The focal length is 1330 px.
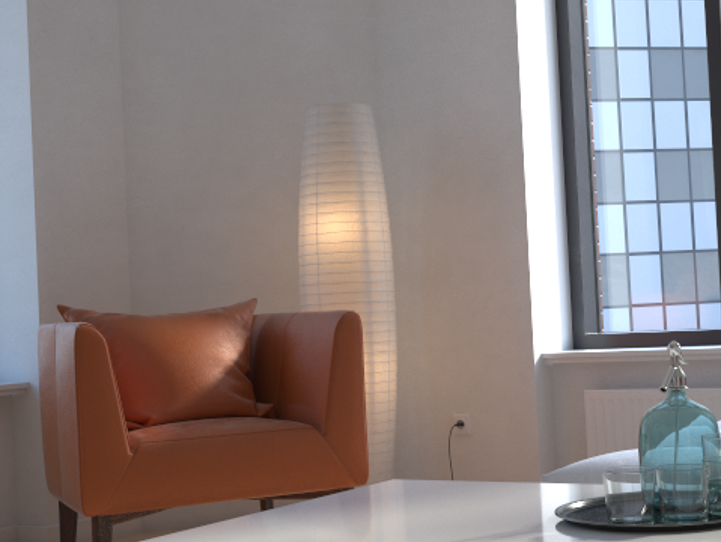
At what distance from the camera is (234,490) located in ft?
12.9

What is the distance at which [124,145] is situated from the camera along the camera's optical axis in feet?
17.0

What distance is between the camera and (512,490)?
2417 millimetres

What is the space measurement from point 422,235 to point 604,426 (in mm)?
1043

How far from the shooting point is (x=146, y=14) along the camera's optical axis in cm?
522

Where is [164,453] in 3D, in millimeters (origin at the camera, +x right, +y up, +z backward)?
(-553, -520, -3854)

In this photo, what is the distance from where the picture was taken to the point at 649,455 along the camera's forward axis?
81.3 inches

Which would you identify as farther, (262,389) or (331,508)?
(262,389)

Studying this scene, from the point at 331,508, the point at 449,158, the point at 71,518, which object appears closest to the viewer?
the point at 331,508

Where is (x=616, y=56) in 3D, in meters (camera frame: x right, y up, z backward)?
(1.02, 0.86, -5.27)

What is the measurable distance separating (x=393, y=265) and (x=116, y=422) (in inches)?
69.9

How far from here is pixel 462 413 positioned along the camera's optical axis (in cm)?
514

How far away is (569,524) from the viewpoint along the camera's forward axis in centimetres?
200

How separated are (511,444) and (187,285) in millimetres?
1383

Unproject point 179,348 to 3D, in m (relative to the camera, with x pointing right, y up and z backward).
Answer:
(-0.56, -0.24, -4.25)

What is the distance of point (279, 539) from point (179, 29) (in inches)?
139

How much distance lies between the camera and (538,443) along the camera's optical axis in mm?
4957

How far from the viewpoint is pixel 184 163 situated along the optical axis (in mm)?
5221

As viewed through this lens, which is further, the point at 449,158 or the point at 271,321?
the point at 449,158

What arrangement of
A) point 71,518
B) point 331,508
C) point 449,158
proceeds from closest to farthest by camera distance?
point 331,508 < point 71,518 < point 449,158

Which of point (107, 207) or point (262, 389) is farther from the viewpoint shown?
point (107, 207)

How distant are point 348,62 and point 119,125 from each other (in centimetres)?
93

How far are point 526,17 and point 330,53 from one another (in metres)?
0.80
